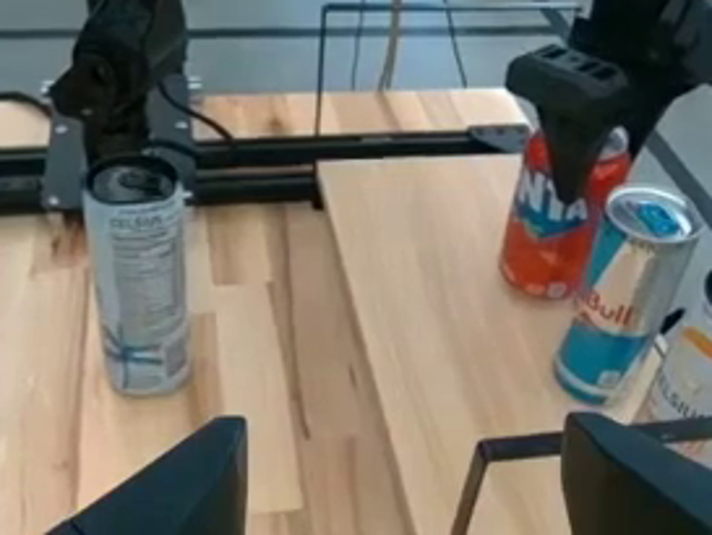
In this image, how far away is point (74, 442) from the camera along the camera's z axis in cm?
53.2

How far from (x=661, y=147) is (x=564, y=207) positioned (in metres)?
2.137

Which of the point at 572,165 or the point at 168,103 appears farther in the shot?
the point at 168,103

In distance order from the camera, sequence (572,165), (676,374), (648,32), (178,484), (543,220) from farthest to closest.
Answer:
1. (543,220)
2. (572,165)
3. (648,32)
4. (676,374)
5. (178,484)

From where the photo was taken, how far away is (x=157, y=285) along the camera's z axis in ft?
1.658

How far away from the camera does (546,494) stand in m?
0.478

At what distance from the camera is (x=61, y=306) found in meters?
0.622

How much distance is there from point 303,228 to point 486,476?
1.330 feet

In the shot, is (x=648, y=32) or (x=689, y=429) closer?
(x=689, y=429)

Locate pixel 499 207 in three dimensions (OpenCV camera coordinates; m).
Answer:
(0.114, -0.047, 0.684)

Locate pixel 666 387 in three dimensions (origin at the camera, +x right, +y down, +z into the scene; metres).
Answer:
(0.150, 0.058, 0.409)

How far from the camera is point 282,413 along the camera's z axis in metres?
0.563

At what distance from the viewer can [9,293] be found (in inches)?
24.69

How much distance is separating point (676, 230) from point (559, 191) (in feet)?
0.281

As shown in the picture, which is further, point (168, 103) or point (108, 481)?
point (168, 103)

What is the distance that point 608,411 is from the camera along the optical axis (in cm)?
52.9

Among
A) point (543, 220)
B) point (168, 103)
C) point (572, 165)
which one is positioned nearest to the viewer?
point (572, 165)

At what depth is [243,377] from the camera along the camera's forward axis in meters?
0.587

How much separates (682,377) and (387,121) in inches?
20.17

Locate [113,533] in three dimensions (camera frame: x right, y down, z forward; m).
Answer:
(-0.021, 0.023, 0.070)

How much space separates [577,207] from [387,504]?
218 millimetres

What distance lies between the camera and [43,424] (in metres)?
0.540
